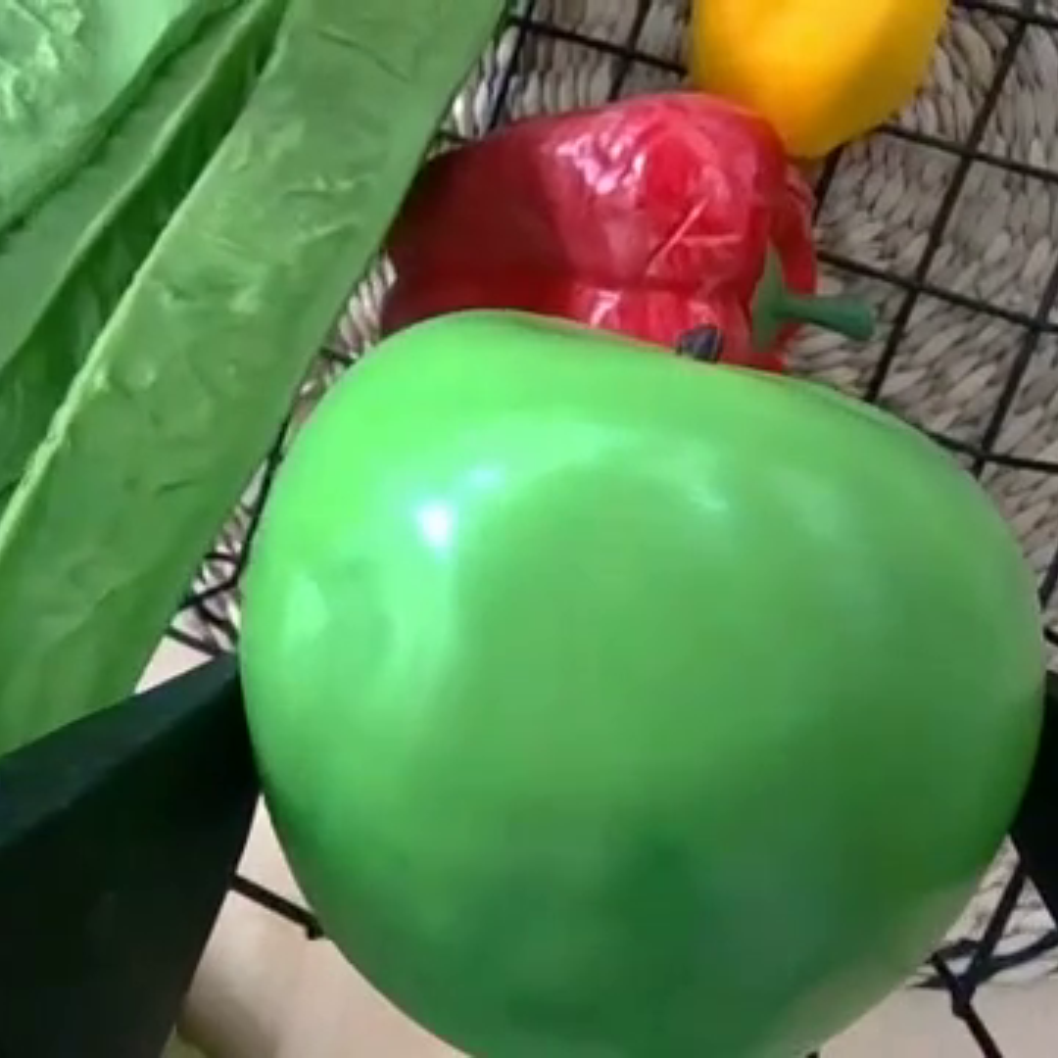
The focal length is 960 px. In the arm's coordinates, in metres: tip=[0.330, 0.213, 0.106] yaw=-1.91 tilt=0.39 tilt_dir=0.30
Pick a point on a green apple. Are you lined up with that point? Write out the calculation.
Green apple: pixel (639, 677)
Going straight down, the gripper lands at: (646, 702)
Offset right in the image ≈ 0.005 m
Offset up in the image ≈ 0.009 m
Image right, in the arm's axes = (cos(yaw), sin(yaw)) = (cos(-1.91), sin(-1.91)) = (-0.333, -0.943)
Image up, in the arm's axes = (-sin(yaw), cos(yaw)) = (0.943, -0.333)
Move = offset right · image right + offset up · image up = 0.005 · (-0.333, -0.943) + 0.009 · (0.943, -0.333) = (0.007, -0.008) m
New position = tip + move = (0.330, 0.213) + (0.007, -0.008) = (0.337, 0.205) m
Length of the move = √(0.007² + (-0.008)²) = 0.011 m
Lined up (within 0.02 m)? 0.011 < 0.02, so yes
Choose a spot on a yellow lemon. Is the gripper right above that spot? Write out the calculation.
Yellow lemon: pixel (806, 54)
Going straight down, the gripper lands at: (646, 702)
Offset right in the image ≈ 0.019 m
Offset up in the image ≈ 0.102 m
Image right, in the arm's axes = (cos(yaw), sin(yaw)) = (cos(-1.91), sin(-1.91)) = (-0.333, -0.943)
Image up, in the arm's axes = (-sin(yaw), cos(yaw)) = (0.943, -0.333)
Move = offset right · image right + offset up · image up = 0.019 · (-0.333, -0.943) + 0.102 · (0.943, -0.333) = (0.090, -0.052) m
New position = tip + move = (0.330, 0.213) + (0.090, -0.052) = (0.420, 0.161) m
Length of the move = √(0.090² + (-0.052)²) = 0.104 m
Lined up (within 0.02 m)? 0.104 ≥ 0.02, so no
